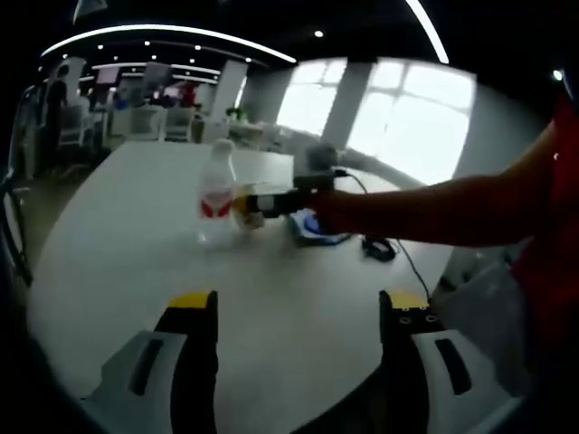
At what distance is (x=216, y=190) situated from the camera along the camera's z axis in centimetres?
25.6

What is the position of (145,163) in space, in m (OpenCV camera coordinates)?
(-0.544, -0.176, 0.511)

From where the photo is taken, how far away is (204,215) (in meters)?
0.268

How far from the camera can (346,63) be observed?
8.935 ft

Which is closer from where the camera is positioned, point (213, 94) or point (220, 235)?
point (220, 235)

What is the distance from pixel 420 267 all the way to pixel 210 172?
1.841ft

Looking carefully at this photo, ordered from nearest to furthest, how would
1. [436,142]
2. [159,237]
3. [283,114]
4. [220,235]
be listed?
1. [159,237]
2. [220,235]
3. [436,142]
4. [283,114]

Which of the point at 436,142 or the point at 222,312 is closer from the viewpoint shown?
the point at 222,312

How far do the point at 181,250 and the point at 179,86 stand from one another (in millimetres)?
6201

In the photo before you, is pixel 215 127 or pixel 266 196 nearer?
pixel 266 196

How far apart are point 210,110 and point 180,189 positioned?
5.589 metres

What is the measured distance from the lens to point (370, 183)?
140.5 cm

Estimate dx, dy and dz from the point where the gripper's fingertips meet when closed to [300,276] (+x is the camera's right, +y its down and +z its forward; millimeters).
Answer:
(8, 58, 189)

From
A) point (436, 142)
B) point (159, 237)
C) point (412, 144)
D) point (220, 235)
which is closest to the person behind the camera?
point (159, 237)

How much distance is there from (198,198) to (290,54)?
16.852ft

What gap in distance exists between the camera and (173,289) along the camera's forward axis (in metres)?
0.201

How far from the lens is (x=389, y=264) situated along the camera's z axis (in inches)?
16.76

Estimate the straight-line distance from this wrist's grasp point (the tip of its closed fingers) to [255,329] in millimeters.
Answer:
127

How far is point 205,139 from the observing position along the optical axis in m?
2.703

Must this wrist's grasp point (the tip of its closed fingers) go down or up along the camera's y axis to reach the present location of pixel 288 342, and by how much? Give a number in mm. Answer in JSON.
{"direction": "down", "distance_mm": 107}

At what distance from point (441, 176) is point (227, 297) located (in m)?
2.536

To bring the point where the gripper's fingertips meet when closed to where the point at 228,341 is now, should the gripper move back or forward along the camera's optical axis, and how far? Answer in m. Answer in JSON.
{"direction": "forward", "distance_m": 0.047}

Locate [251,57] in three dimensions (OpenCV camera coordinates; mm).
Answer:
(-1265, -4225, 3861)

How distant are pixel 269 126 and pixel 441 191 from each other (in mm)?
2864

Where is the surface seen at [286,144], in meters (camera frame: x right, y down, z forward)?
(-0.170, -1.044, 2.812)

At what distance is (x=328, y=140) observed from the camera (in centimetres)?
323.3

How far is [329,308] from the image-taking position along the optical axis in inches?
10.34
